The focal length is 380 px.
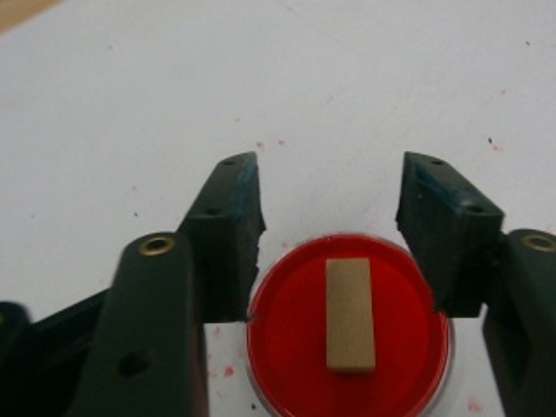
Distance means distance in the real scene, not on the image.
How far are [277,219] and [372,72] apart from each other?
106 millimetres

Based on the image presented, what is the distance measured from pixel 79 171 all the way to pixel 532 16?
0.280 metres

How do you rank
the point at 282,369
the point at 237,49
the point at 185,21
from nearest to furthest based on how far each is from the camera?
the point at 282,369 → the point at 237,49 → the point at 185,21

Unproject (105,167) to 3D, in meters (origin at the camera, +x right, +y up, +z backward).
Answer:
(-0.097, 0.023, -0.222)

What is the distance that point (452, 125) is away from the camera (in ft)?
0.615

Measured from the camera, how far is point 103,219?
0.204 m

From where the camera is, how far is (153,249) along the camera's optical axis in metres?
0.078

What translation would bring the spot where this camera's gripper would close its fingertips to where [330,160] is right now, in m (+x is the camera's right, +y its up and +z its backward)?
(0.013, 0.020, -0.086)

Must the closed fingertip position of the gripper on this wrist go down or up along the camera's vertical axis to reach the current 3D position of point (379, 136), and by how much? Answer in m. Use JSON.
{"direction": "up", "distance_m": 0.033}

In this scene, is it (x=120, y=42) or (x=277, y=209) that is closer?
(x=277, y=209)

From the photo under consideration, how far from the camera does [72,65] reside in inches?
10.72

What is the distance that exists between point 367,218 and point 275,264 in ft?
0.165

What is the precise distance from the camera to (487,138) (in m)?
0.180

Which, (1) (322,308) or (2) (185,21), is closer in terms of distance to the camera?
(1) (322,308)

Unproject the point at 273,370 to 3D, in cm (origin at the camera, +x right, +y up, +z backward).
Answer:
(-0.1, -6.0, -13.9)

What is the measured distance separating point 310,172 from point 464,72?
4.17 inches

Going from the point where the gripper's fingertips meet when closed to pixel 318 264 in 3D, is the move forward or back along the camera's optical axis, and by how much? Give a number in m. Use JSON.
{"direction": "forward", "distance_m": 0.049}

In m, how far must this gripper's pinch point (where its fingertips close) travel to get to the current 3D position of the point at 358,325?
0.050

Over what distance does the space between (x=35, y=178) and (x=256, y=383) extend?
0.179 meters

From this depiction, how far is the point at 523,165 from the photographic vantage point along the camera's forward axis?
17.0 cm

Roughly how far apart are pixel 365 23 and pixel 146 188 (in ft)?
0.548

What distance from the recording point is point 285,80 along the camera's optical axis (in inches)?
8.89

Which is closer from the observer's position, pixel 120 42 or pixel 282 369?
pixel 282 369

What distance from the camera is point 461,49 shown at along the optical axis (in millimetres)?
210

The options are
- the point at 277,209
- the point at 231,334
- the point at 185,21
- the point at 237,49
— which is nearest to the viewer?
the point at 231,334

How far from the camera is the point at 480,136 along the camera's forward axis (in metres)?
0.182

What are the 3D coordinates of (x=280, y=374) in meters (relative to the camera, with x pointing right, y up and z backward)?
(0.001, -0.061, -0.138)
